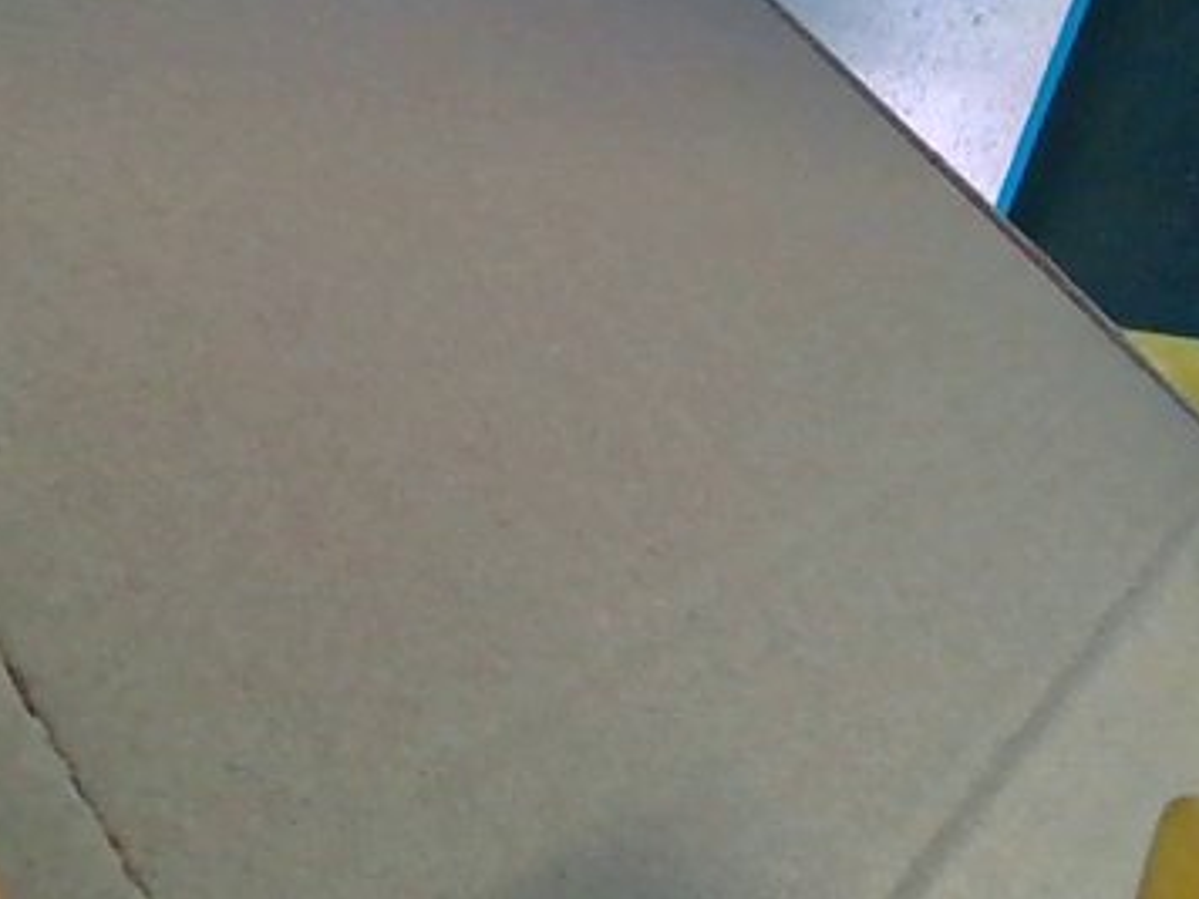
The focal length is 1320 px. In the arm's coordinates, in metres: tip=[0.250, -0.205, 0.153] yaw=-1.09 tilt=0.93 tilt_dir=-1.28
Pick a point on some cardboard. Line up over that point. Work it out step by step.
Cardboard: at (392, 503)
Where the gripper would land: (397, 793)
Error right in the image ≈ 0.024 m
Error up in the image ≈ 0.000 m
Image right, in the arm's axes = (cos(yaw), sin(yaw)) = (cos(-1.09), sin(-1.09)) = (0.462, -0.887)
Image up, in the arm's axes = (-sin(yaw), cos(yaw)) = (0.887, 0.462)
Move = error right × image right + error up × image up = 0.024 × (0.462, -0.887) + 0.000 × (0.887, 0.462) = (0.011, -0.021) m
Target = tip + move = (0.250, -0.205) + (0.011, -0.021) = (0.261, -0.226) m
Distance to move = √(0.011² + (-0.021)²) = 0.024 m
Lined up to begin with (within 0.02 m)? 0.024 ≥ 0.02, so no
